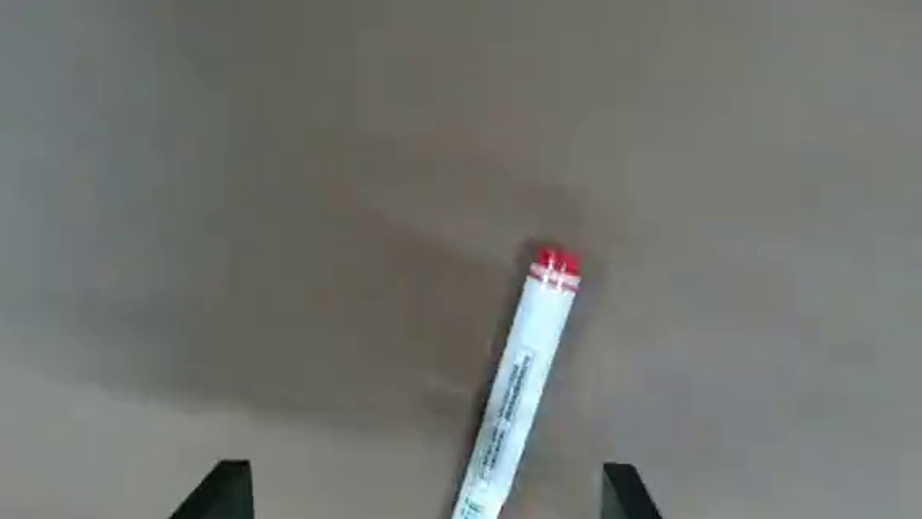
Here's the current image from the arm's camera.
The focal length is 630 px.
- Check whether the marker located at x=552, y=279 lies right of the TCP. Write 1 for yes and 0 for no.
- 1
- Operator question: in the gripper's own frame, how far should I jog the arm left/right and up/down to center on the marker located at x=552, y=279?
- right 1.3 inches; up 1.8 inches
